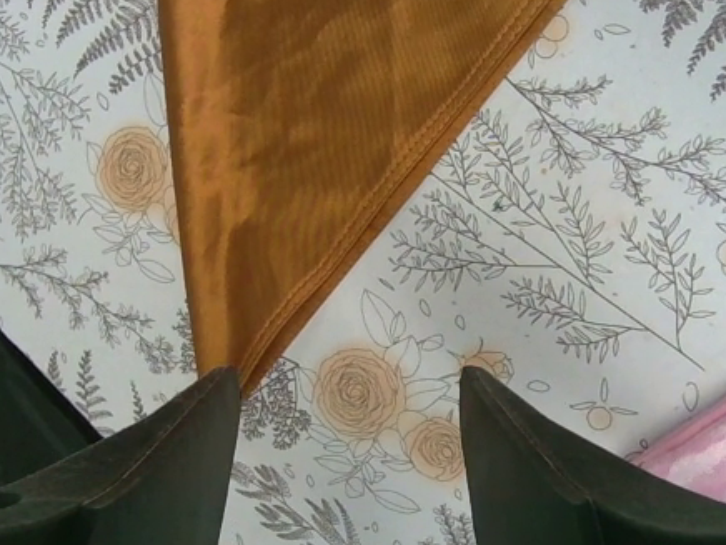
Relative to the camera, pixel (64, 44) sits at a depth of 31.4 cm.
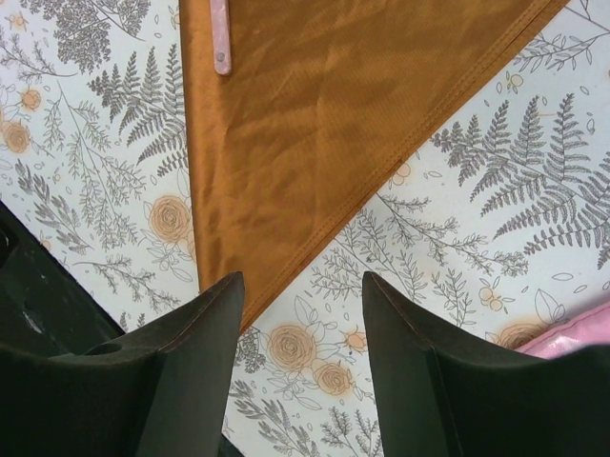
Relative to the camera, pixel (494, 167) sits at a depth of 25.2 cm.
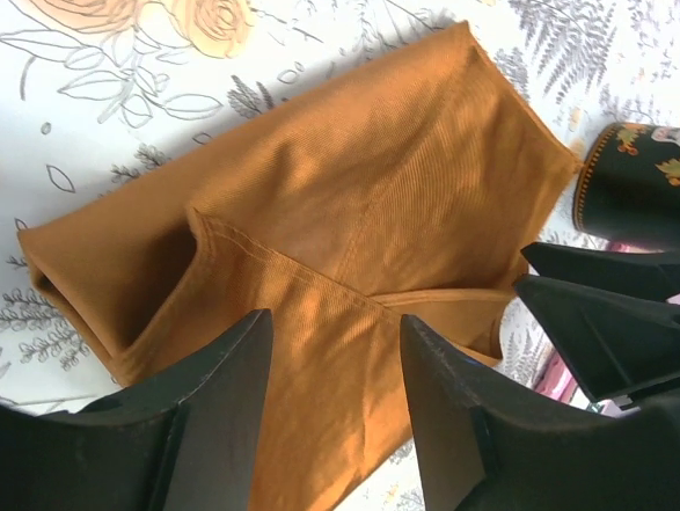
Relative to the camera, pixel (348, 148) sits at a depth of 17.7 cm.
